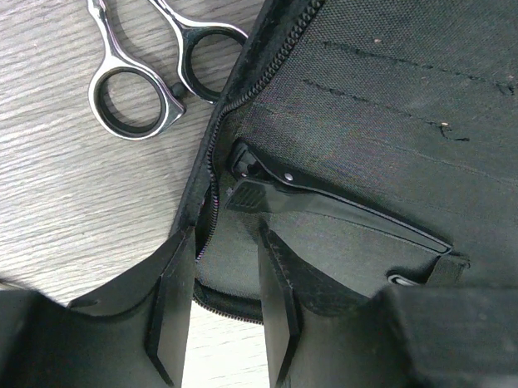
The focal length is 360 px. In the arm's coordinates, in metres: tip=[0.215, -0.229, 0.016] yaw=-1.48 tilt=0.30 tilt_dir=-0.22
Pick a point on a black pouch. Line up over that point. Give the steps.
Black pouch: at (392, 146)
Spot straight below the gripper: (223, 227)
Gap right in the picture: about 0.062 m
Gap up in the picture: about 0.039 m
Picture right, in the arm's axes = (cos(yaw), sin(yaw)) = (cos(-1.48), sin(-1.48)) = (0.091, -0.996)
Picture up, in the arm's axes = (-sin(yaw), cos(yaw)) = (0.996, 0.091)
Move = gap right * picture right + gap up * picture up = 0.062 * (0.091, -0.996) + 0.039 * (0.996, 0.091) = (0.044, -0.058) m
Target = tip + move = (0.215, -0.229) + (0.044, -0.058) = (0.259, -0.287) m
Distance to move = sqrt(0.044^2 + (-0.058)^2) = 0.073 m
Lined up already (within 0.02 m)? 0.073 >= 0.02, so no
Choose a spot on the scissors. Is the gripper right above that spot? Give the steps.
Scissors: at (191, 30)
Spot straight below the gripper: (223, 227)
Gap right in the picture: about -0.010 m
Gap up in the picture: about 0.079 m
Picture right, in the arm's axes = (cos(yaw), sin(yaw)) = (cos(-1.48), sin(-1.48)) = (0.091, -0.996)
Picture up, in the arm's axes = (-sin(yaw), cos(yaw)) = (0.996, 0.091)
Move = gap right * picture right + gap up * picture up = -0.010 * (0.091, -0.996) + 0.079 * (0.996, 0.091) = (0.078, 0.017) m
Target = tip + move = (0.215, -0.229) + (0.078, 0.017) = (0.293, -0.212) m
Distance to move = sqrt(0.078^2 + 0.017^2) = 0.080 m
Lined up (within 0.02 m)? 0.080 >= 0.02, so no
